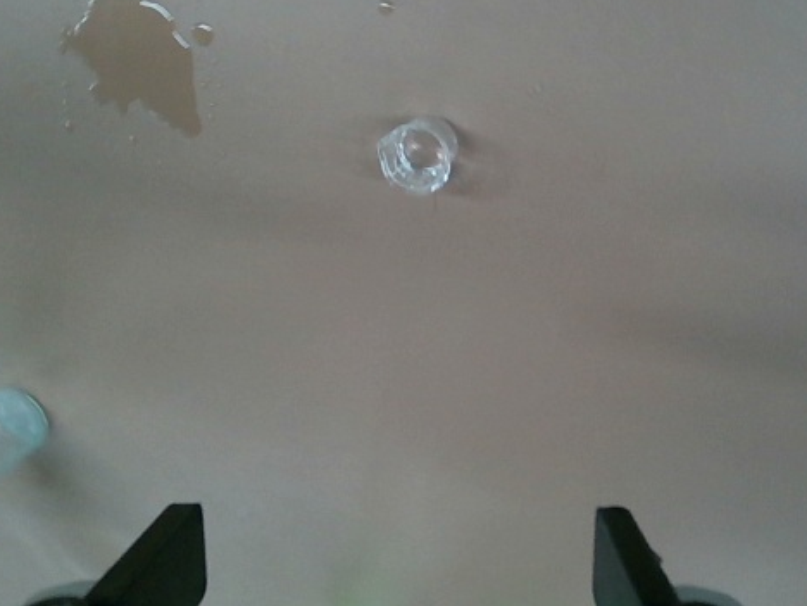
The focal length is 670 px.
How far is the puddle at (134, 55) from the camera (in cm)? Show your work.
Physical span: about 11.0 cm
Endpoints: (66, 31), (191, 75)
Span in the image = sqrt((191 - 66)^2 + (75 - 31)^2) = 133 px
Distance = focal length * physical span / span in the image = 670 * 11.0 / 133 = 55.4 cm
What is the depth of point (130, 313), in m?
0.618
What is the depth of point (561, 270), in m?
0.522
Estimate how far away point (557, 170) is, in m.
0.494
